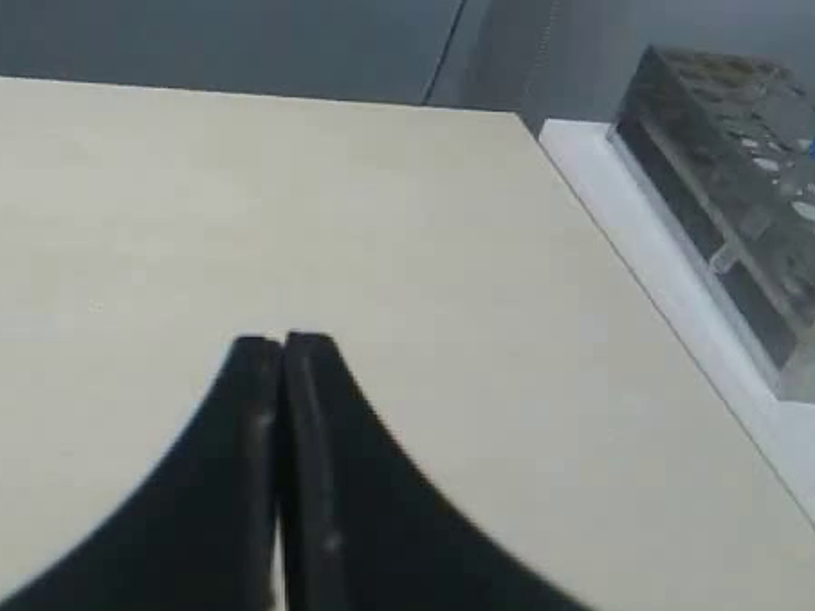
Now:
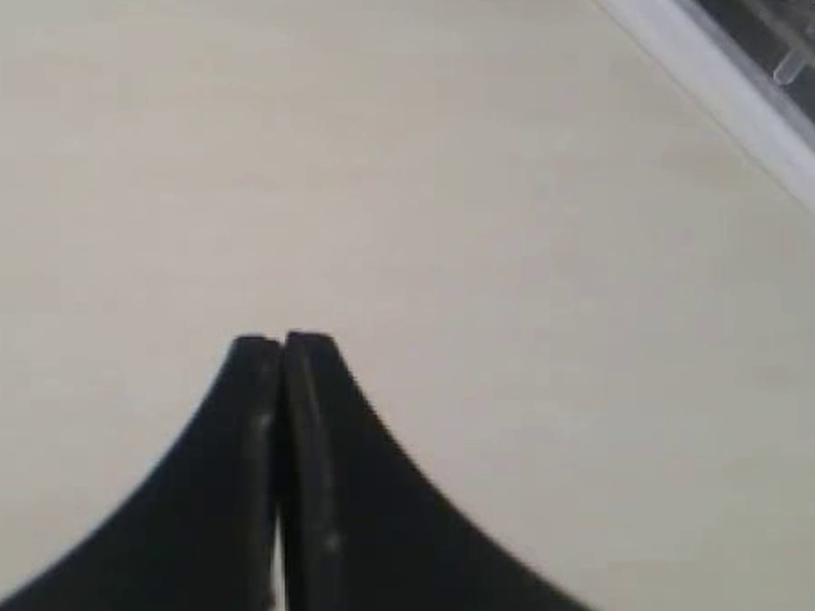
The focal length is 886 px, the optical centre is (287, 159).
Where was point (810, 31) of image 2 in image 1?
[743, 226]
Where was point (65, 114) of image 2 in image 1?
[22, 287]
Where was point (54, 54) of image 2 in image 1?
[16, 213]
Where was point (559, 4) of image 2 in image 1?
[513, 163]
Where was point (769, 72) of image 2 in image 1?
[706, 258]
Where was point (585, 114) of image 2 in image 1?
[528, 295]
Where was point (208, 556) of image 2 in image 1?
on the gripper
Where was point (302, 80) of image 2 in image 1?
[258, 248]
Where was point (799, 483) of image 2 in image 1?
out of view
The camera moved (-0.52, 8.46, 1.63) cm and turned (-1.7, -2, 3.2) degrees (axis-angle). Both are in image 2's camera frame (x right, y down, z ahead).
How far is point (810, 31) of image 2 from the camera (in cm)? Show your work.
Same point in image 1: (743, 226)
Lens distortion: small
Without the rotation = (743, 226) rotated by (1.7, 2, -3.2) degrees = (785, 174)
Parallax in y = 174 − 31 = 143 px
Pixels from centre = 174 − 159 = 15 px
Depth = (focal length × move down − pixels from centre × move ahead) ÷ parallax = (886 × 8.46 − 15 × 1.63) ÷ 143 = (7495.56 − 24.45) ÷ 143 = 7471.11 ÷ 143 = 52.2 cm
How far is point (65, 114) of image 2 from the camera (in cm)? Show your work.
Same point in image 1: (22, 287)
Lens distortion: small
Without the rotation = (22, 287) rotated by (1.7, 2, -3.2) degrees = (63, 273)
Parallax in y = 273 − 114 = 159 px
Pixels from centre = 273 − 159 = 114 px
Depth = (focal length × move down − pixels from centre × move ahead) ÷ parallax = (886 × 8.46 − 114 × 1.63) ÷ 159 = (7495.56 − 185.82) ÷ 159 = 7309.74 ÷ 159 = 46.0 cm
